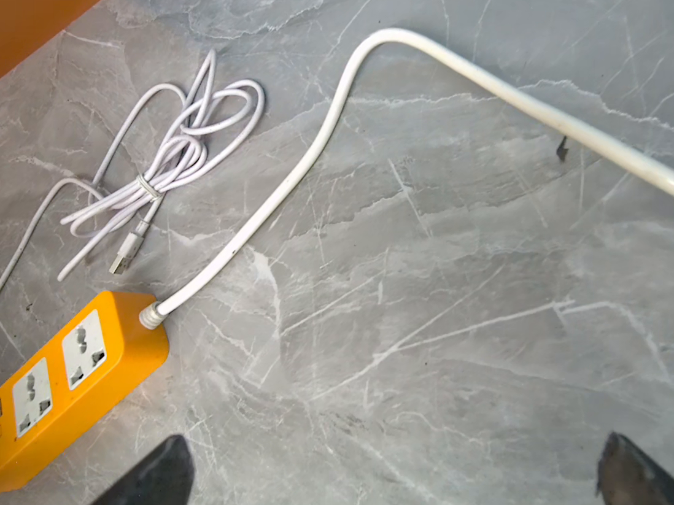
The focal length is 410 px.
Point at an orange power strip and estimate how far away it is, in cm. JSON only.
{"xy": [102, 354], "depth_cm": 25.3}
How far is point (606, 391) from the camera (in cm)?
17.0
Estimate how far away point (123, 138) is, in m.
0.352
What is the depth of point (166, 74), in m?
0.351
